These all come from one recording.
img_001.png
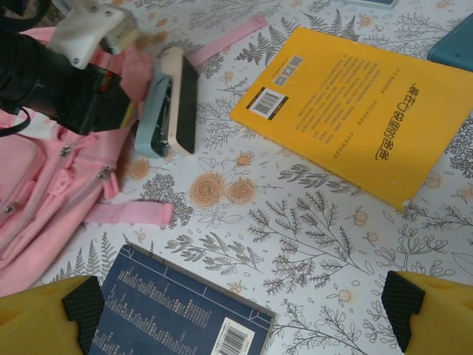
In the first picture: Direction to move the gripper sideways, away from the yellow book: left.
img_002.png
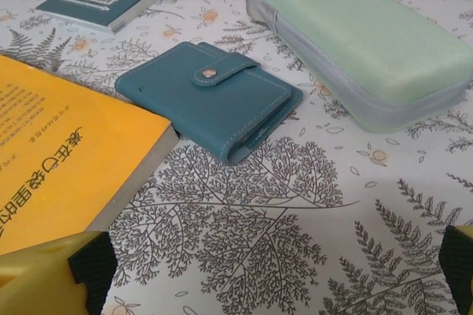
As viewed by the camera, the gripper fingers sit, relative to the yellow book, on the right.
